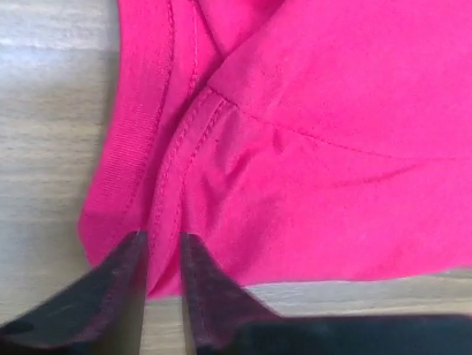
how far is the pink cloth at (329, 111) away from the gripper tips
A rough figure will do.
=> 4 inches
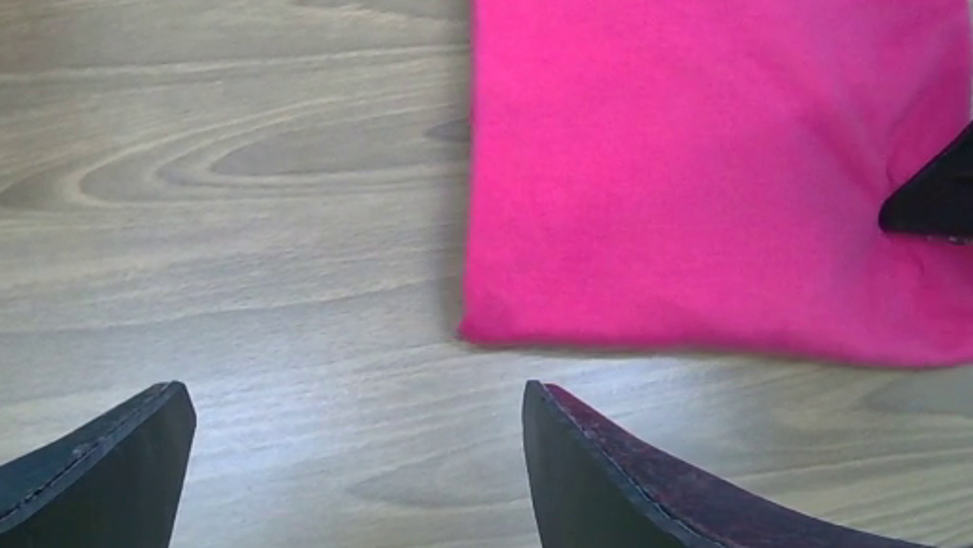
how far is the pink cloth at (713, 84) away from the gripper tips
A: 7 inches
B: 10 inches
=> B
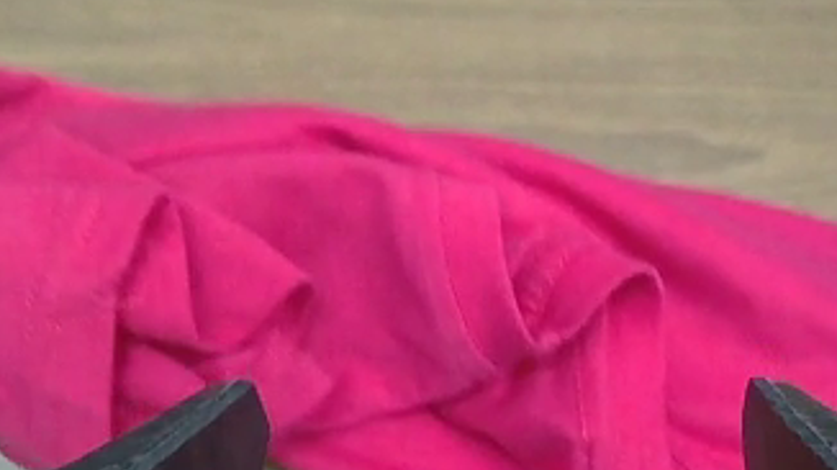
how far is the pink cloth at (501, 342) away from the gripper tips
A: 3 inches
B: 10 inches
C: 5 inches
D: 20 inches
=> C
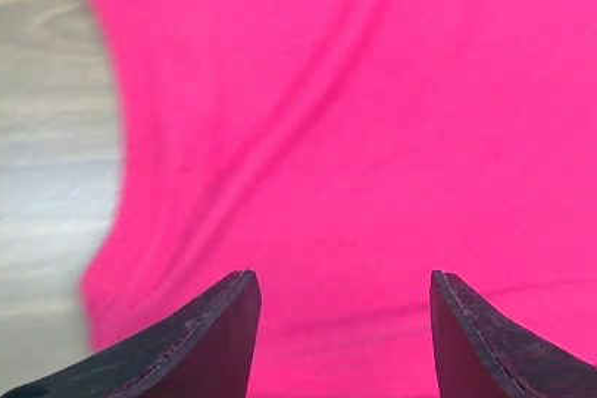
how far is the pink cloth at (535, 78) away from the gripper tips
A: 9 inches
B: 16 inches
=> A
